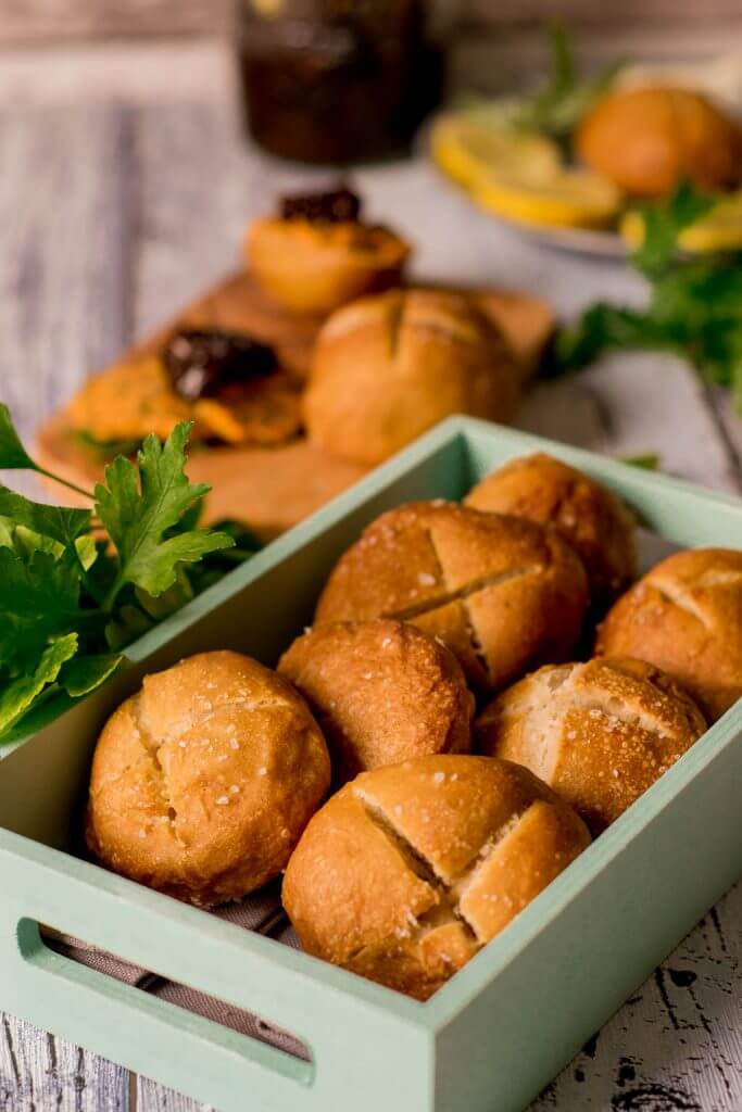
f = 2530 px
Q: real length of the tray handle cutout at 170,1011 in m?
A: 0.084 m
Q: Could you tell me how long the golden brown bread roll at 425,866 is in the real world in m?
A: 0.076 m
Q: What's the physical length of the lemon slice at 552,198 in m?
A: 0.065 m
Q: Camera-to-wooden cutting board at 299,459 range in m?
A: 0.947 m
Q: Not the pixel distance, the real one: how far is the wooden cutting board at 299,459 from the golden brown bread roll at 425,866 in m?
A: 0.320 m
